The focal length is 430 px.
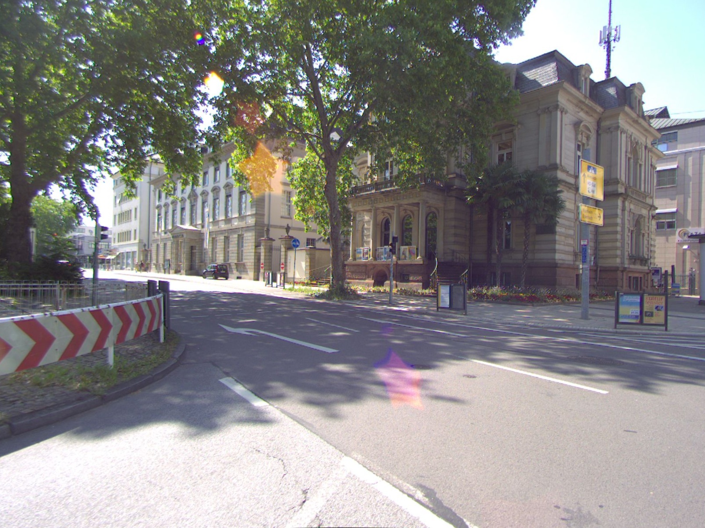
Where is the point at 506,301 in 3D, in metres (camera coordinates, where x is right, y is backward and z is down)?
(7.17, -20.22, 1.69)

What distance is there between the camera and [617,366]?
262 inches

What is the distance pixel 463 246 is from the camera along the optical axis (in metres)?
29.0

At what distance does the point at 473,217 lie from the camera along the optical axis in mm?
29056

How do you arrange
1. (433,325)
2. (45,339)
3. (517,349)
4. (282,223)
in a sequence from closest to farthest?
(45,339), (517,349), (433,325), (282,223)

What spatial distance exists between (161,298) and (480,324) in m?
8.30

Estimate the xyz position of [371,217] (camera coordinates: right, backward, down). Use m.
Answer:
(1.28, -30.34, -3.12)

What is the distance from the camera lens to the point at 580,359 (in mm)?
7170

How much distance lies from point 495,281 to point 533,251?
3.57 meters

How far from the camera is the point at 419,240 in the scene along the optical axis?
2711cm

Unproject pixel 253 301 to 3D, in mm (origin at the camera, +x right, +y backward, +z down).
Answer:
(-3869, -16800, 1415)

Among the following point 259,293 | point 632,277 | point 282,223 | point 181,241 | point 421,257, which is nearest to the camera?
point 259,293

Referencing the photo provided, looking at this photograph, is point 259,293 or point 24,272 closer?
point 24,272

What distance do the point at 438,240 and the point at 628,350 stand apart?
20568 mm

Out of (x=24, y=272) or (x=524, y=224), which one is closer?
(x=24, y=272)

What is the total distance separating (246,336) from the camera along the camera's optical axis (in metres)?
9.57

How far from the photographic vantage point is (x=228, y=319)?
12.0 meters

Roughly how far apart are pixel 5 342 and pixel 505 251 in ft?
86.9

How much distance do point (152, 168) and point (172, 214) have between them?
1943 cm

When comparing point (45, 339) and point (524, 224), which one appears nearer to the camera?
point (45, 339)

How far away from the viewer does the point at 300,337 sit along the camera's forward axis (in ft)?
30.4

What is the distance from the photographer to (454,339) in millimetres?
9127

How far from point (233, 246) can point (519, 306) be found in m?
34.7
